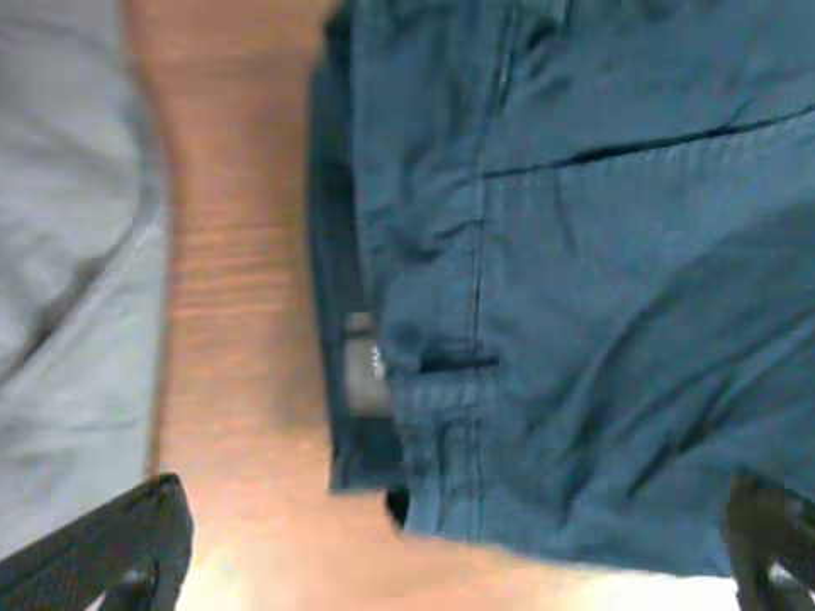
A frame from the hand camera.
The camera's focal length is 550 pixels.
(1) how far is the shorts at x=680, y=255 away from the gripper tips
Roughly is fine.
Solution: I estimate 19cm.
(2) How far sideways, vertically and forward or back is the grey garment at x=17, y=223 from the tool tip? Roughly is fine.
Solution: 16cm left, 1cm up and 12cm forward, gripper frame.
